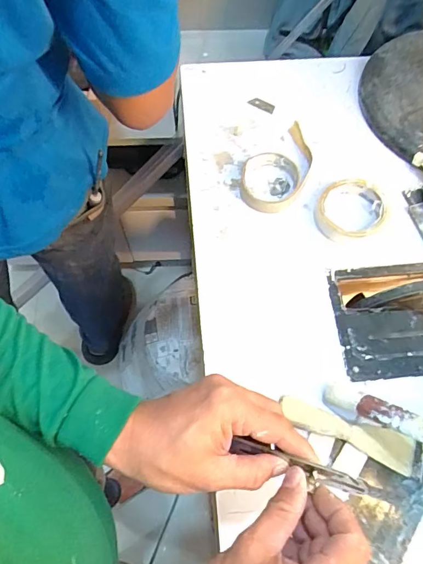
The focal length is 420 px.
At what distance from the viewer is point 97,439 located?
0.297 metres

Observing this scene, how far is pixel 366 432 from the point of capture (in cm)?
45.6

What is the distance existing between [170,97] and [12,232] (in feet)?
0.855

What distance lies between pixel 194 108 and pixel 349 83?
240 mm

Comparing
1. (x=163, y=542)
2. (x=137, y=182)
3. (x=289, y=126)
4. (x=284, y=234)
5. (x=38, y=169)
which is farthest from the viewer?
(x=163, y=542)

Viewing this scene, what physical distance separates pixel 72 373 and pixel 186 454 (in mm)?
104

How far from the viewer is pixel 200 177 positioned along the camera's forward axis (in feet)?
1.912

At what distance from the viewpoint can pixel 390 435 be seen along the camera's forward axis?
0.454 metres

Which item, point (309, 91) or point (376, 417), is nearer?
point (376, 417)

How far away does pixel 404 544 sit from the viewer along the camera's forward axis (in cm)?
42.0

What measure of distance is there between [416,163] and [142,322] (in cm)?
64.3

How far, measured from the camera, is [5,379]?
0.293m

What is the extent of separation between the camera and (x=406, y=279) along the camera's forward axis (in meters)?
0.557

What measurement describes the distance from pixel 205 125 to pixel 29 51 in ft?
0.987

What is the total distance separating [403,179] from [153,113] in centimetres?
35.7

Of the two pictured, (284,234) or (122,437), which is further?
(284,234)

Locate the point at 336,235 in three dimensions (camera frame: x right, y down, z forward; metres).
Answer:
(0.161, -0.061, 0.547)

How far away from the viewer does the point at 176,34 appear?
380 mm

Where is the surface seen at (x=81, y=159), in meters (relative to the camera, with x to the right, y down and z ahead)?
(-0.166, -0.156, 0.539)

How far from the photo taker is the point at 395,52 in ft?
2.157

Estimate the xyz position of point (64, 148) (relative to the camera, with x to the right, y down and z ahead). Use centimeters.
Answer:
(-17.5, -15.9, 50.3)

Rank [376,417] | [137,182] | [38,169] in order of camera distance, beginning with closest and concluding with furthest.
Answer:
1. [376,417]
2. [38,169]
3. [137,182]

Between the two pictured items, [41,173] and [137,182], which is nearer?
[41,173]
